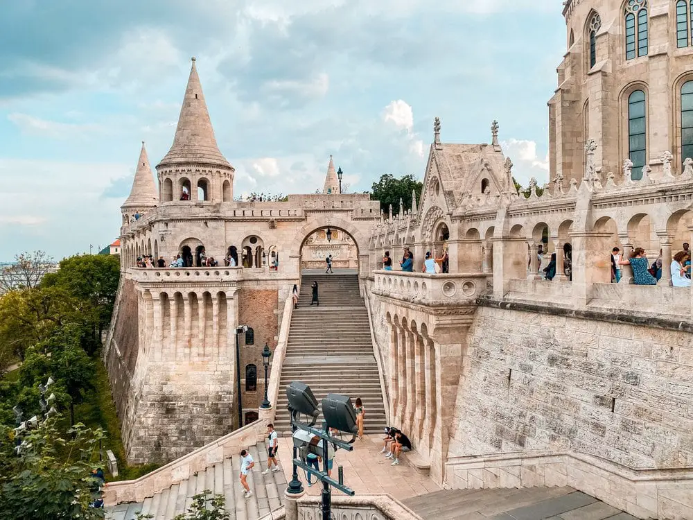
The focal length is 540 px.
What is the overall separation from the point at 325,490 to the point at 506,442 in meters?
5.77

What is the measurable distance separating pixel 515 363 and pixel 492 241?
3549 millimetres

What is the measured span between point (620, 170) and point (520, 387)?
35.5 feet

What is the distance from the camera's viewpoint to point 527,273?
13.9 metres

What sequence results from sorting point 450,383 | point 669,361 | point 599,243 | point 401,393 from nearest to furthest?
point 669,361
point 599,243
point 450,383
point 401,393

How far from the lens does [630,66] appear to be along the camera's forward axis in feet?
62.5

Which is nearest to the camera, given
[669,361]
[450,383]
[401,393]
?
[669,361]

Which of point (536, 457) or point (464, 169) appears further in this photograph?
point (464, 169)

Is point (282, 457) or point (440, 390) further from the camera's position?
point (282, 457)

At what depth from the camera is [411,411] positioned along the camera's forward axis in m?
17.5

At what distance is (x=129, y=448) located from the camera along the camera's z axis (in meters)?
26.0

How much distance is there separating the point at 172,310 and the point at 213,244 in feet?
15.8

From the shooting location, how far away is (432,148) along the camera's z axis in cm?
1817

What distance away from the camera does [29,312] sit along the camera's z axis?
41.6 metres

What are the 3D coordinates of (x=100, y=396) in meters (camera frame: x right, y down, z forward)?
(-17.47, 9.70, 38.31)

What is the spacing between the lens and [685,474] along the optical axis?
776 centimetres

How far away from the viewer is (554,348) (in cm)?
1172

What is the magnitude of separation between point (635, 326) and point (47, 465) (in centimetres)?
1208

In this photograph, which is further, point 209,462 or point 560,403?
point 209,462

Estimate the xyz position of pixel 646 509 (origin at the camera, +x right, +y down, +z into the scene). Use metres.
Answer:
(4.52, 3.76, 8.12)

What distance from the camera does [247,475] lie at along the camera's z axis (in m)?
17.1

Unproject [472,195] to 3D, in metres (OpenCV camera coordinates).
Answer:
(3.71, -1.89, 15.93)

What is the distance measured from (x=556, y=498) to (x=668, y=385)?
2.67 meters
